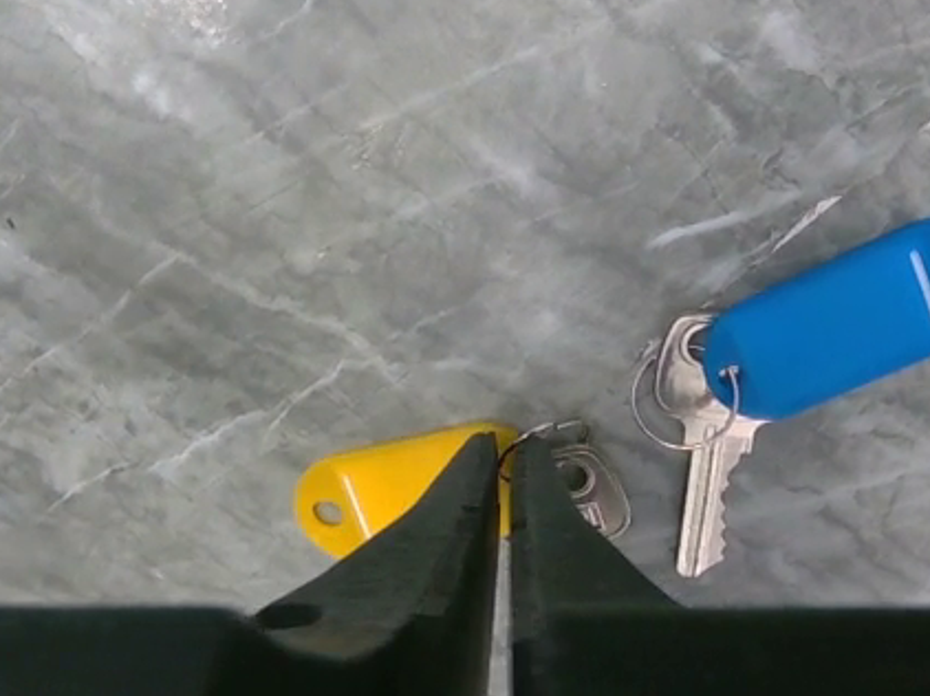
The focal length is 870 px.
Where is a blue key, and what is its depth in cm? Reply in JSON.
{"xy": [902, 298], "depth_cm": 13.5}
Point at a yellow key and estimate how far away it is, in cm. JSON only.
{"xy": [353, 494], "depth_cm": 15.8}
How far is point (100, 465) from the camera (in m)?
0.165
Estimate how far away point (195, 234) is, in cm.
14.6
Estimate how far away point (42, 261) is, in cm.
15.0
